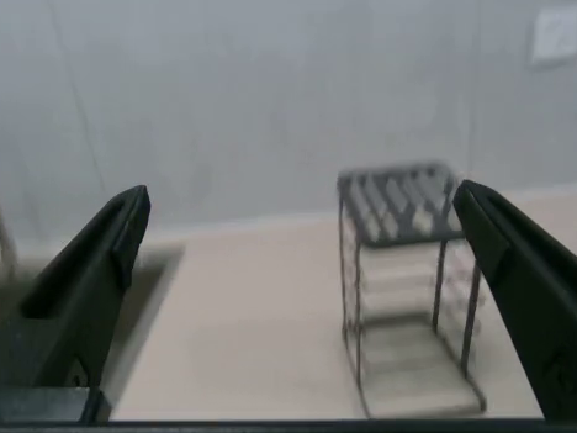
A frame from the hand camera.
For the rack at (407, 278) versus pixel (437, 412), the deeper object is the rack at (407, 278).
Of pixel (195, 378) and pixel (282, 140), nearest the camera position is pixel (195, 378).
Between pixel (438, 408) and pixel (258, 232), the more distant from the lens is pixel (258, 232).
A straight line from pixel (282, 140) to the rack at (407, 278) would be 37.4 cm long.
The segment joining pixel (195, 378) and pixel (443, 38) has a length of 71.4 cm.
Measured point to point, pixel (83, 42) and pixel (258, 232) are 49.4 cm apart.
